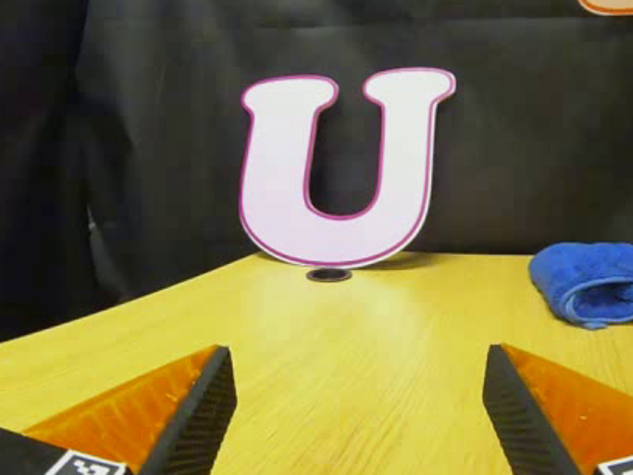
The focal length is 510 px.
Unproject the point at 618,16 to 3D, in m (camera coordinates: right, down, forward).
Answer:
(0.441, -0.346, 0.556)

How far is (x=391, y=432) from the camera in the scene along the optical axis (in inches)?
12.10

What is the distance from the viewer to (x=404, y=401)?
1.134 feet

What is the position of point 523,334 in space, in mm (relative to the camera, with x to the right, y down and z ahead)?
(195, 115, 449)

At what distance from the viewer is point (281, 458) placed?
0.922 ft

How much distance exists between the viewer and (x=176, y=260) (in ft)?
2.973

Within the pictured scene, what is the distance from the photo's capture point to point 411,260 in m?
0.752

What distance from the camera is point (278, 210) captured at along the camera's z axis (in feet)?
2.482

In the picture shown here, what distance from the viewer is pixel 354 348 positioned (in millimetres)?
446

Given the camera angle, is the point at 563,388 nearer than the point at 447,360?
Yes

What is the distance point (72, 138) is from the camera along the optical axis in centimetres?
87.4

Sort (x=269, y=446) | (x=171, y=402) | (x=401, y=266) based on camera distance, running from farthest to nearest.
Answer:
1. (x=401, y=266)
2. (x=269, y=446)
3. (x=171, y=402)

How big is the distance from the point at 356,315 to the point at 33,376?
0.329 meters

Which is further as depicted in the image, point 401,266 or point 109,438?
point 401,266

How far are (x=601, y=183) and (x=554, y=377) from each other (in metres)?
0.657

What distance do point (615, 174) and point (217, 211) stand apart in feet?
2.163

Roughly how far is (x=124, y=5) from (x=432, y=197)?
27.53 inches

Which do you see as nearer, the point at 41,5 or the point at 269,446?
the point at 269,446

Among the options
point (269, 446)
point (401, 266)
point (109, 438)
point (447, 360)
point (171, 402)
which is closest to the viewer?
point (109, 438)

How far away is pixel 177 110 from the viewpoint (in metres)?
0.838

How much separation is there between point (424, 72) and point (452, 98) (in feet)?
0.213

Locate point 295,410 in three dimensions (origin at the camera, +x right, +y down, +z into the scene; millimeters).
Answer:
(-17, 143, 340)

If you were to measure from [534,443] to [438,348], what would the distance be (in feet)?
1.128
